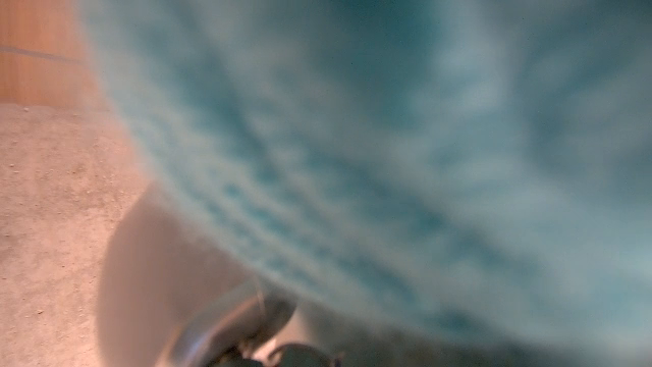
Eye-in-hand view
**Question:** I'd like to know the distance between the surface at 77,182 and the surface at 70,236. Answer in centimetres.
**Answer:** 15.2 cm

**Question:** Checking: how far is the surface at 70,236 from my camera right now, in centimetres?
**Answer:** That's 67.2 cm.

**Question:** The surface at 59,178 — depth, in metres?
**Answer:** Depth: 0.687 m.

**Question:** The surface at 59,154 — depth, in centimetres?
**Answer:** Depth: 70.0 cm.

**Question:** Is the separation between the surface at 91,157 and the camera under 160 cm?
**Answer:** Yes.

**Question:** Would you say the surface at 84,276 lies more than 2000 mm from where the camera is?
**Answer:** No.

